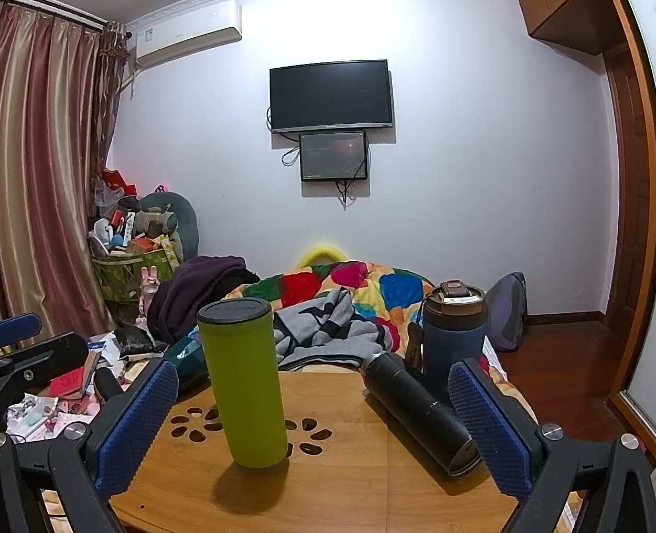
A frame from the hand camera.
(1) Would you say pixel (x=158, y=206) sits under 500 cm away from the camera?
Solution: yes
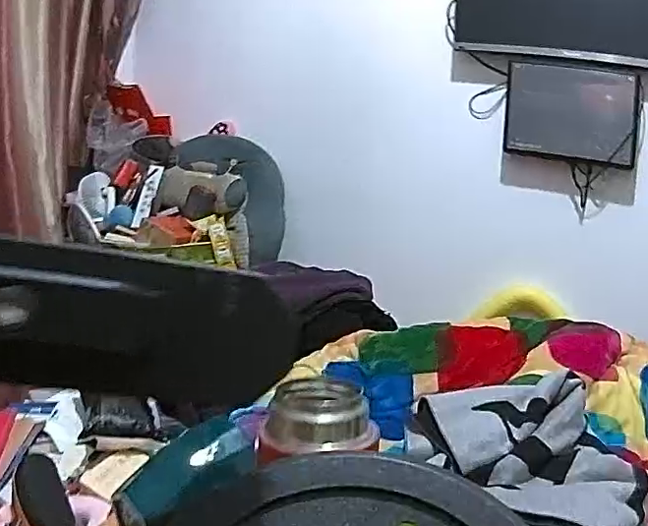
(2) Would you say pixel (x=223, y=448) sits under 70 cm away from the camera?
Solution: yes
